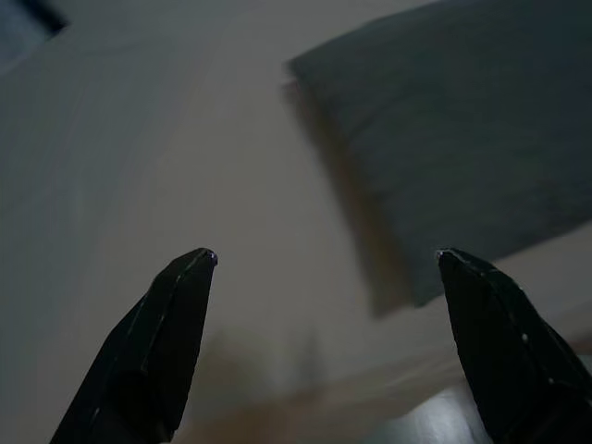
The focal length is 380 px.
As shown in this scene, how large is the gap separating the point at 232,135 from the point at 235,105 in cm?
4.7

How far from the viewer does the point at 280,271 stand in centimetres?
36.7

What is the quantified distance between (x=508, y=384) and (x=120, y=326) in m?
0.078

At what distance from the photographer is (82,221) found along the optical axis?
47.0cm

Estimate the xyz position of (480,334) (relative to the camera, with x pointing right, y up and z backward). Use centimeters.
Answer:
(4.2, -2.6, -8.7)

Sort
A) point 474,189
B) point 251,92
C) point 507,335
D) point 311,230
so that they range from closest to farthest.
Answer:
point 507,335
point 474,189
point 311,230
point 251,92

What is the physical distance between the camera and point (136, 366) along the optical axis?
0.216 ft

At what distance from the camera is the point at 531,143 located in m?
0.262

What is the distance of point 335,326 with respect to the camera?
1.094ft

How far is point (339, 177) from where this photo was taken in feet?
1.291

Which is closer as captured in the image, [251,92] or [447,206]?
[447,206]

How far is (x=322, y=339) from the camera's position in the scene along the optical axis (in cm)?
33.2

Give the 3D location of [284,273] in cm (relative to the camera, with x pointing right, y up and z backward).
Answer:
(-1.5, -5.1, -36.5)

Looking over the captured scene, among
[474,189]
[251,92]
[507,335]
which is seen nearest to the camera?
[507,335]

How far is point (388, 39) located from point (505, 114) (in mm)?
132

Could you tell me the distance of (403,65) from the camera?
32.7 cm

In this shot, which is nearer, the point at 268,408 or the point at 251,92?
the point at 268,408

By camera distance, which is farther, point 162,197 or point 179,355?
point 162,197

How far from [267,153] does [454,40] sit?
8.56 inches

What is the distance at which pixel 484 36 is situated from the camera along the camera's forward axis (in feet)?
1.008

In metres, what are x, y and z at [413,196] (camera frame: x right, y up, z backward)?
(0.085, 0.018, -0.282)

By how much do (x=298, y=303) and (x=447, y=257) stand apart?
0.834 ft

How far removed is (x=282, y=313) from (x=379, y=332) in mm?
90
